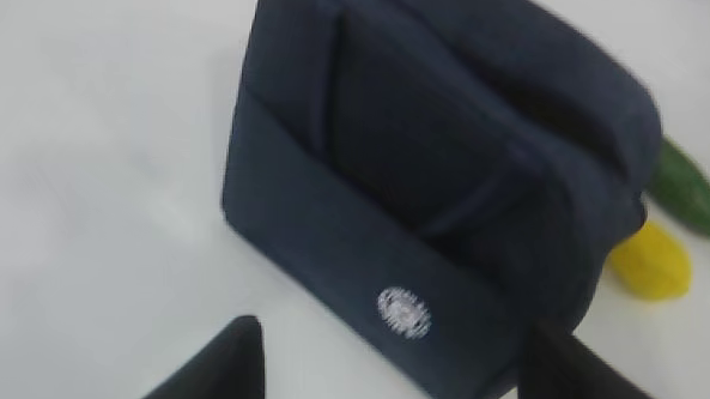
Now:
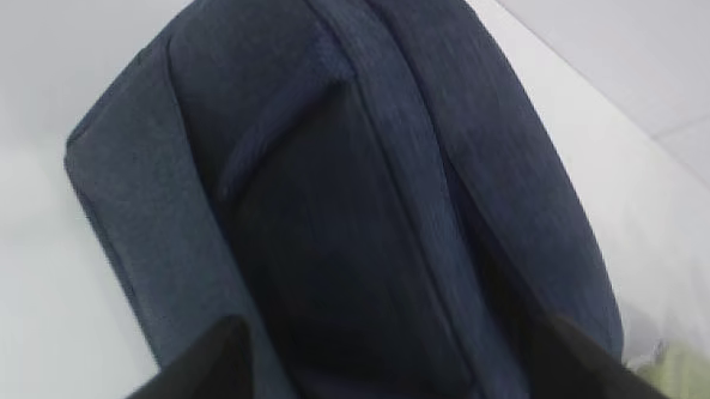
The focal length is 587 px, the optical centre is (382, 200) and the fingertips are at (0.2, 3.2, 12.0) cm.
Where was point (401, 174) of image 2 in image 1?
[401, 44]
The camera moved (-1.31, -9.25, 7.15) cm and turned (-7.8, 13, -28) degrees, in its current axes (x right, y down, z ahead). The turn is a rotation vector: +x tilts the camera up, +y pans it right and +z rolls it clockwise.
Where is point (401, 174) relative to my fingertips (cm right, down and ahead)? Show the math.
Match in image 1: (401, 44)
Lens distortion: small
Corrected for the turn = (401, 44) rotated by (7.8, -13, 28) degrees = (365, -47)
Shift in y = -47 - 174 = -221 px
Pixels from centre = -47 - 200 = -247 px
Depth = (focal length * move down - pixels from centre * move ahead) / shift = (587 * (-9.25) - (-247) * 7.15) / (-221) = (-5429.75 - (-1766.05)) / (-221) = -3663.7 / (-221) = 16.6 cm
Right of the camera = (x - centre x) * depth / focal length = (401 - 382) * 16.6 / 587 = 0.5 cm
Down from the camera = (y - centre y) * depth / focal length = (174 - 200) * 16.6 / 587 = -0.7 cm
From the fingertips = (right, down, depth) - fingertips = (0.5, -0.7, 16.6) - (0.2, 3.2, 12.0) = (0.3, -3.9, 4.6) cm
Is that point where the fingertips would close? no
